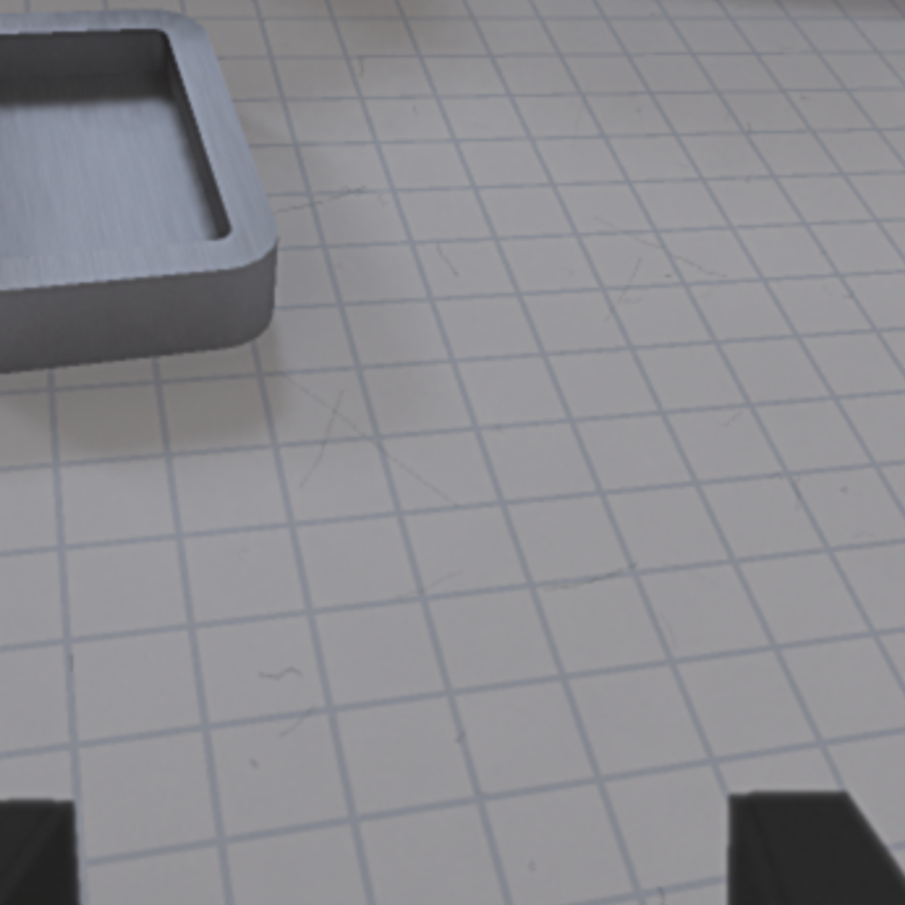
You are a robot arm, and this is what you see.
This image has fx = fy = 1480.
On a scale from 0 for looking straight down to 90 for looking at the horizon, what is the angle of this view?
~45°.
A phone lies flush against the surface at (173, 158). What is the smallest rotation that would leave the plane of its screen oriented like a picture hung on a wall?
~90°.
